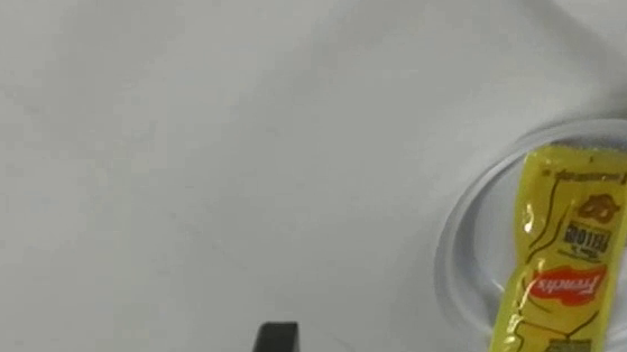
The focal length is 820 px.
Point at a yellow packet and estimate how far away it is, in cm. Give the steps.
Location: (581, 182)
Edges: (516, 247), (617, 268)
Size in the image = sqrt((617 - 516)^2 + (268 - 247)^2) = 103 px
Real size ≈ 3.3 cm
Distance from the camera = focal length * real size / size in the image = 820 * 3.3 / 103 = 26.3 cm
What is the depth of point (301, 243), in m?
0.260
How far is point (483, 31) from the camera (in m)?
0.221
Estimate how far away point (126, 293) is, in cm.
26.7
